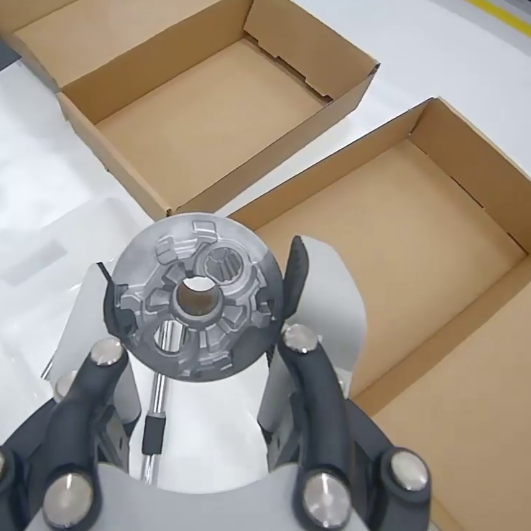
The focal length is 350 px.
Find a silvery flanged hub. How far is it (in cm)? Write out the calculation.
Position in the image: (197, 281)
Edge pixels: (197, 213), (197, 381)
Span in the image = 381 - 213 = 168 px
Physical span ≈ 5.3 cm
Distance = focal length × physical span / span in the image = 350 × 5.3 / 168 = 11.0 cm
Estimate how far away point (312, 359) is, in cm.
8.0
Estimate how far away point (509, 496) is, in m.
0.22
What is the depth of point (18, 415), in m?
0.32
